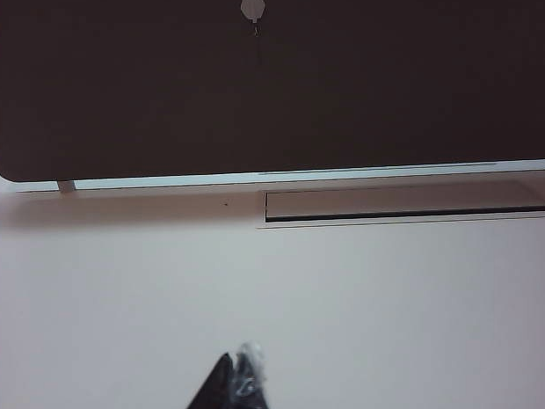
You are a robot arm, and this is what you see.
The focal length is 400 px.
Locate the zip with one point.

The camera can't see the zip from here.

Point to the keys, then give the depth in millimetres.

The camera can't see the keys from here.

At which pixel can you see a hook, and how far away, in millimetres?

(253,8), 523mm

